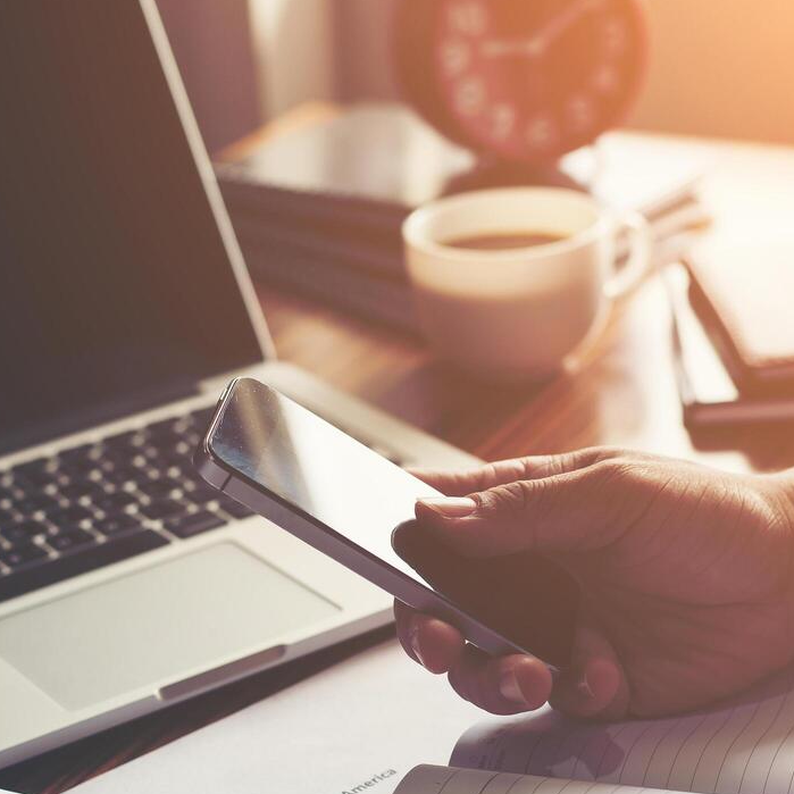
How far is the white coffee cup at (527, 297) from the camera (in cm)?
81.9
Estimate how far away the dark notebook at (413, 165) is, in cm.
101.1
